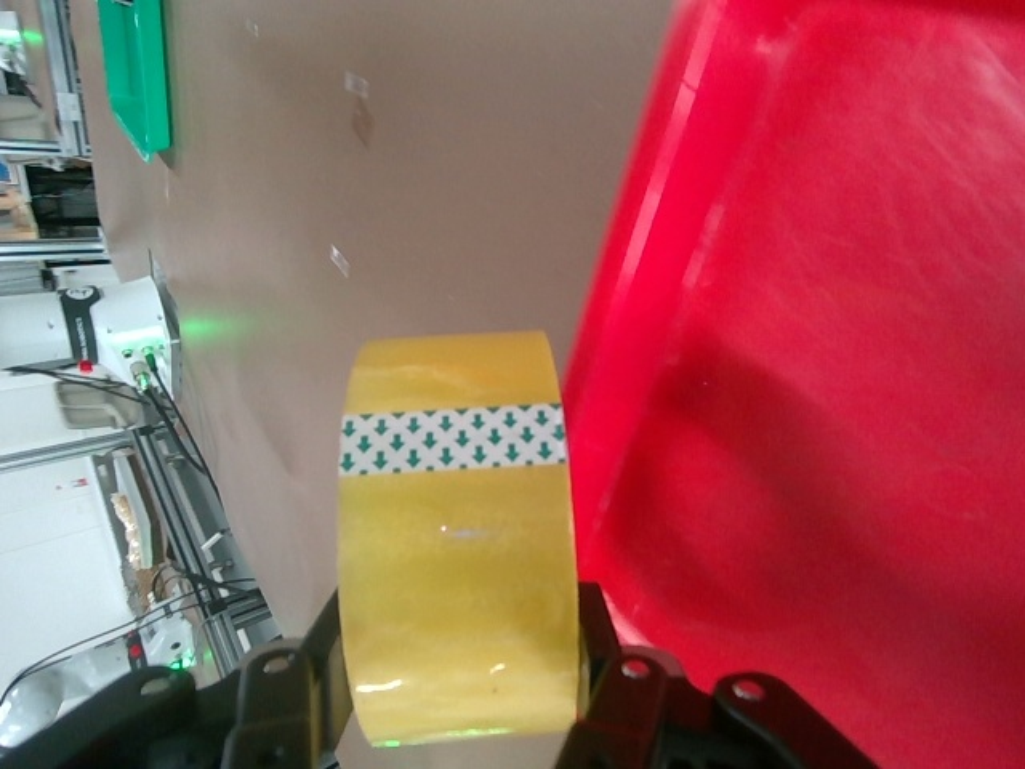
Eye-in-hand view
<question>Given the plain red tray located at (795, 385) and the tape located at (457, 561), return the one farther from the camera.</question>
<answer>plain red tray</answer>
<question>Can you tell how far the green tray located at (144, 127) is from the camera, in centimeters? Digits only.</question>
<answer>83.9</answer>
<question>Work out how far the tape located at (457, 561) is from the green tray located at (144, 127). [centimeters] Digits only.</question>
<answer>95.7</answer>
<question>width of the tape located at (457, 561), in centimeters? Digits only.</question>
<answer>4.5</answer>
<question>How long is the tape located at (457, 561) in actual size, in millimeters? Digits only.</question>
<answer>89</answer>
